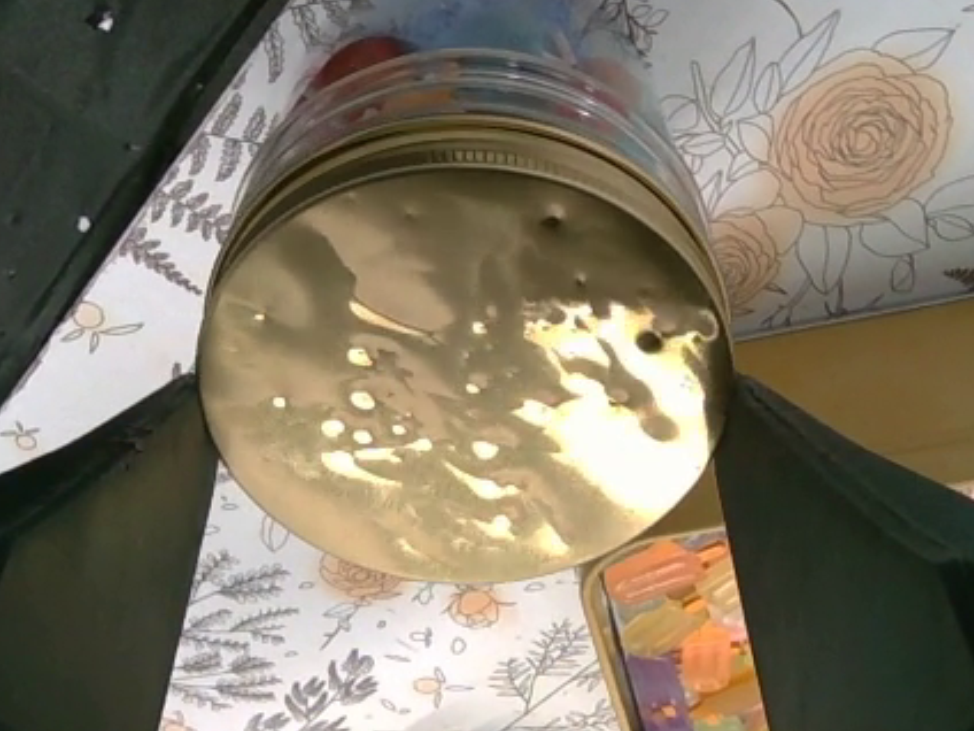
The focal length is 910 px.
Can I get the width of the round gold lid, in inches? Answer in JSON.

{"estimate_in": 3.0}

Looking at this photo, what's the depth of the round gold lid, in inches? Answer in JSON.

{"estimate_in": 5.1}

